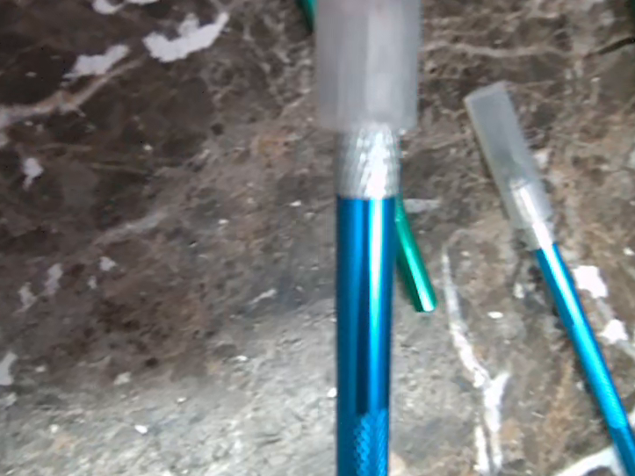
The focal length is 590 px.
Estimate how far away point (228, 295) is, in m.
0.159
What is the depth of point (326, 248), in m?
0.167
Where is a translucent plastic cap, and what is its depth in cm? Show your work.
Position in the image: (494, 122)
Opposite edges: (483, 87), (543, 247)
Size in pixels = √((543 − 483)² + (247 − 87)²) = 171 px
Physical size ≈ 4.8 cm
Depth = focal length × physical size ÷ size in pixels = 590 × 4.8 ÷ 171 = 16.6 cm
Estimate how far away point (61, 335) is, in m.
0.148
